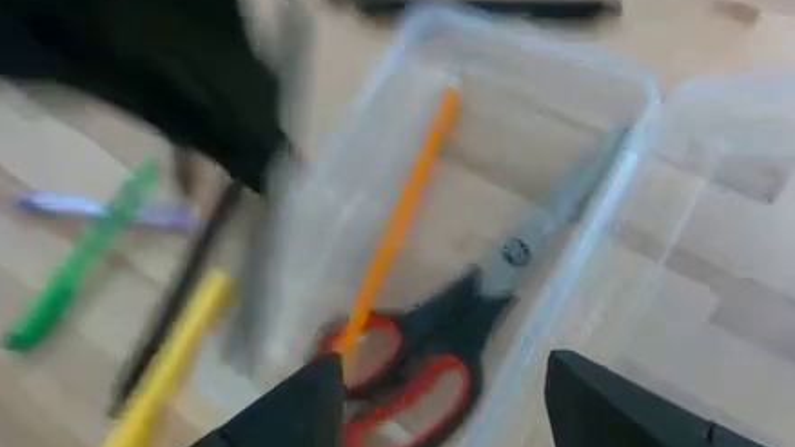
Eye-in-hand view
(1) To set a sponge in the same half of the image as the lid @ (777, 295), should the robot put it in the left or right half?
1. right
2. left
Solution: 1.
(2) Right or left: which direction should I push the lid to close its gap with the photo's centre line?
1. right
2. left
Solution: 2.
